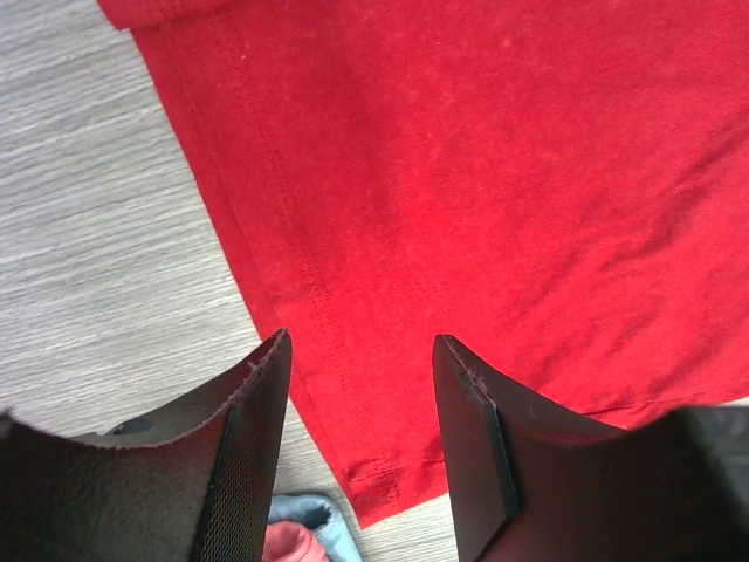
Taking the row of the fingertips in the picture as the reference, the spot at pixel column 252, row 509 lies below it.
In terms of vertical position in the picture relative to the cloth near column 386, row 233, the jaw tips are further down.
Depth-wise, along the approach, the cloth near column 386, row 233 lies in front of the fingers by 6.0cm.
